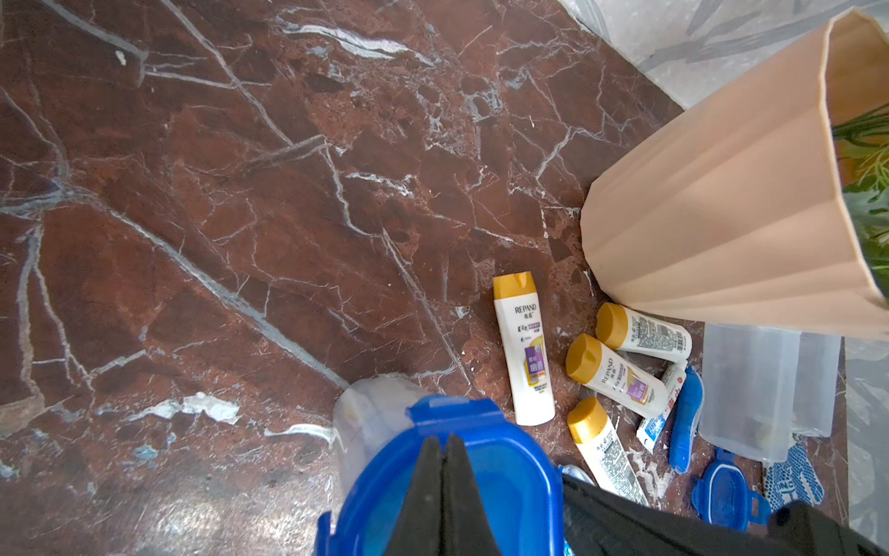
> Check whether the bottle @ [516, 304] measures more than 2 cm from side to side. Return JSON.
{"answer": true}
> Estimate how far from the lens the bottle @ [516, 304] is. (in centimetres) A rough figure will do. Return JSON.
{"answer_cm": 26}
